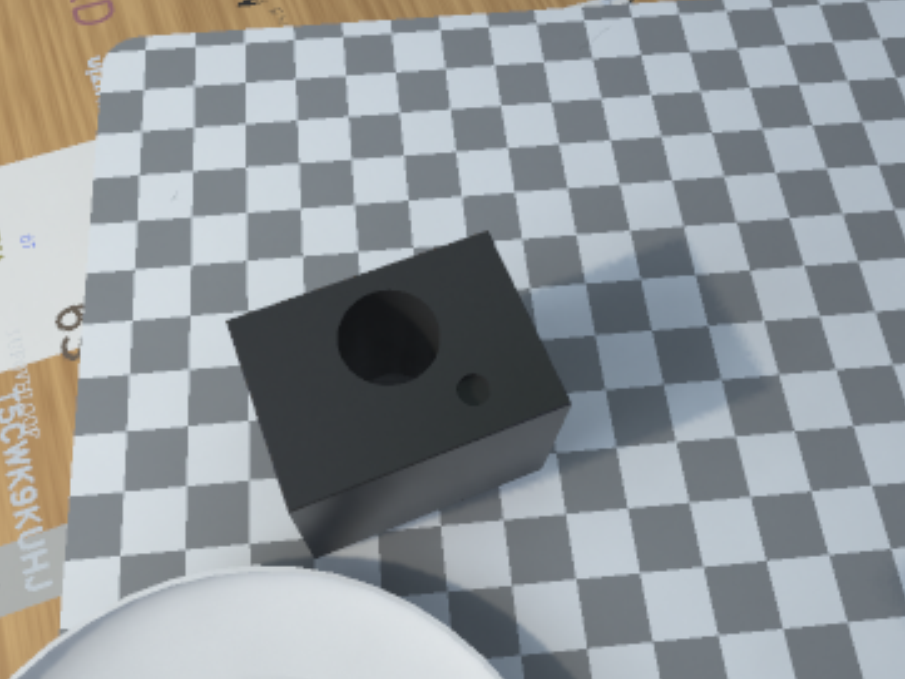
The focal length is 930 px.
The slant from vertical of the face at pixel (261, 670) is 80 deg.
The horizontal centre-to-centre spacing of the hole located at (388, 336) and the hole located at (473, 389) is 2.5 cm.
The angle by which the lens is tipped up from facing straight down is 23 deg.
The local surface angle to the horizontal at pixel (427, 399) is 0 deg.
